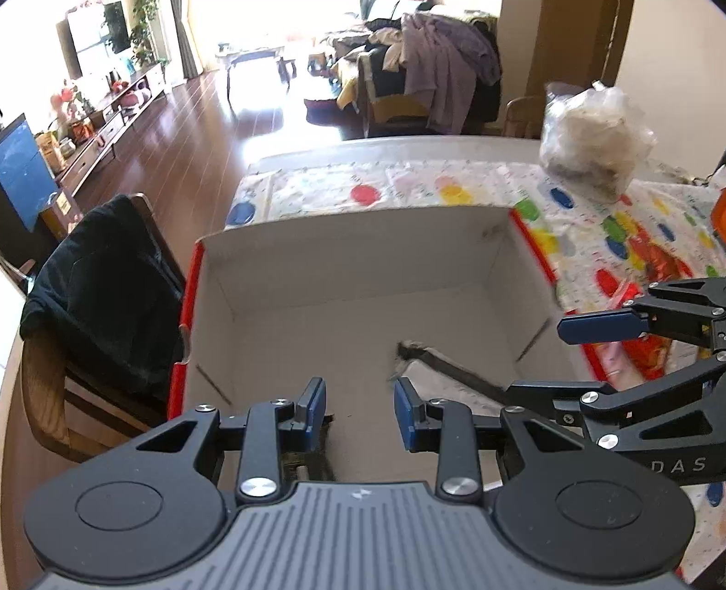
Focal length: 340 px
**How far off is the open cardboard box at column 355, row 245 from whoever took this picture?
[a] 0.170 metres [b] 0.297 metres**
[b] 0.297 metres

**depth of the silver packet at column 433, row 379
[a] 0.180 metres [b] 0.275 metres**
[b] 0.275 metres

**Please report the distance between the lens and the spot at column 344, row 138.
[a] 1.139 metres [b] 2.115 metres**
[b] 2.115 metres

